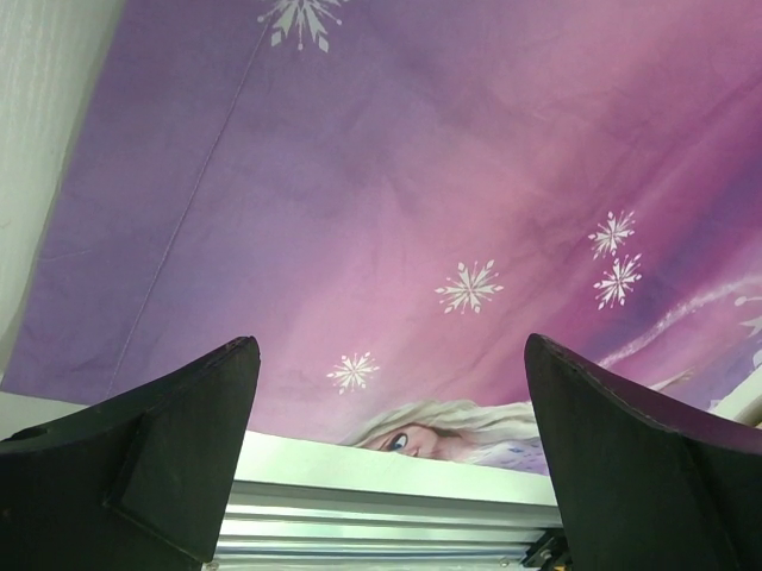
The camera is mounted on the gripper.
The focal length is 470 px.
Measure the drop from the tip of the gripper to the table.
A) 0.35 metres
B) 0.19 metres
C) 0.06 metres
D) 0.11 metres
D)
